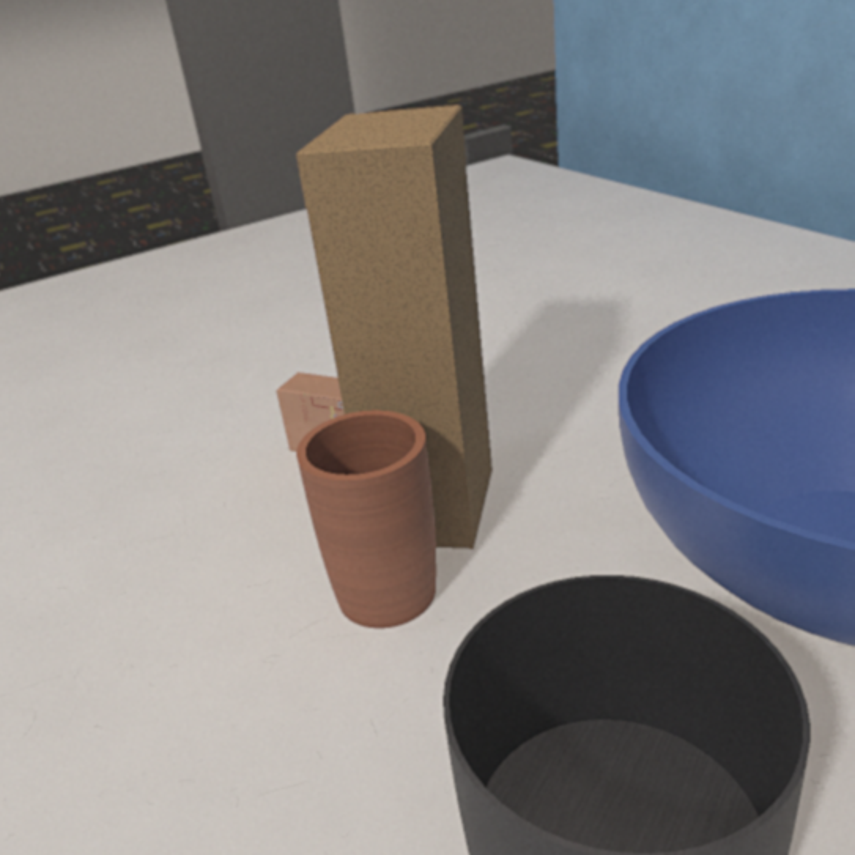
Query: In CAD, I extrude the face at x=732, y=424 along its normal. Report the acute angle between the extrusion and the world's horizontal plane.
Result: around 39 deg
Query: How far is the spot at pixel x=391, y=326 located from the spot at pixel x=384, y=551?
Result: around 3.2 inches
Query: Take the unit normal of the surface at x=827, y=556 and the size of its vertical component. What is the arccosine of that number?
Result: around 88 deg
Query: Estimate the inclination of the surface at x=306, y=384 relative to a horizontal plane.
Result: around 1 deg
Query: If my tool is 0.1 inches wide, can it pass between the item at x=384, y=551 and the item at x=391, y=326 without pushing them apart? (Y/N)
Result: Y
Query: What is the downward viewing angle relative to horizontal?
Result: around 31 deg
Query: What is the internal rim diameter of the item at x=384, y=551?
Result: around 1.6 inches
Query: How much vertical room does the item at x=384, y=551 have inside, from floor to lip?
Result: around 2.5 inches
